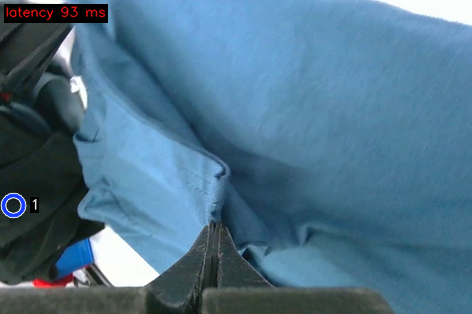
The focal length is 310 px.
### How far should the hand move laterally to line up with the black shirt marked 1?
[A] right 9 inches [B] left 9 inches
[B] left 9 inches

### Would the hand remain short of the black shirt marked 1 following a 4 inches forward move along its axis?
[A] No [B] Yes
[B] Yes

